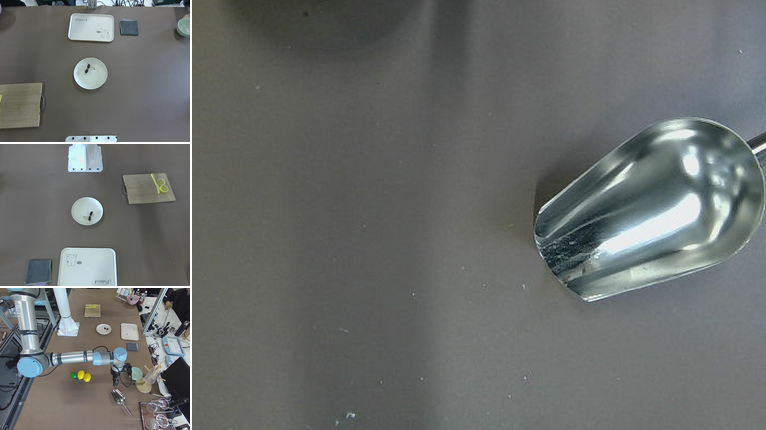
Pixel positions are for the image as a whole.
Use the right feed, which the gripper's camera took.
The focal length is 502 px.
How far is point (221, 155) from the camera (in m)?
0.365
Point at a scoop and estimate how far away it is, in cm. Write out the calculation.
Pixel: (653, 207)
Endpoints: (689, 118), (734, 253)
Apparent size = sqrt((734 - 689)^2 + (253 - 118)^2) = 142 px
True size ≈ 9.8 cm
Distance = focal length * true size / apparent size = 502 * 9.8 / 142 = 34.6 cm
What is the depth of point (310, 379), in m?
0.365
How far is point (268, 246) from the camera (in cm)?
36.6
